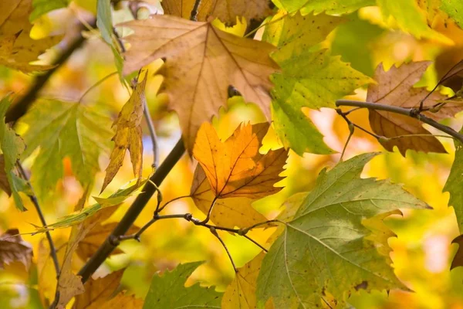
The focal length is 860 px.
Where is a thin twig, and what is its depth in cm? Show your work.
Location: (44, 223)
Edge pixels: (18, 161), (58, 297)
Size in the image = √((58 - 18)² + (297 - 161)²) = 142 px
Actual size ≈ 16.2 cm
Depth = focal length · actual size / size in the image = 860 · 16.2 / 142 = 98.1 cm
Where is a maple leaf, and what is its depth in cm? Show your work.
Location: (201, 66)
Edge pixels: (127, 39), (269, 96)
Size in the image = √((269 - 127)² + (96 - 39)²) = 153 px
Actual size ≈ 12.9 cm
Depth = focal length · actual size / size in the image = 860 · 12.9 / 153 = 72.5 cm
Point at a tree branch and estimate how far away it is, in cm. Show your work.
Location: (132, 212)
Edge pixels: (82, 281), (183, 144)
Size in the image = √((183 - 82)² + (281 - 144)²) = 170 px
Actual size ≈ 18.8 cm
Depth = focal length · actual size / size in the image = 860 · 18.8 / 170 = 95.1 cm
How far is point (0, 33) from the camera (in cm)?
91.1
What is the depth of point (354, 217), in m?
0.763
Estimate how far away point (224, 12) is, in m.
0.799
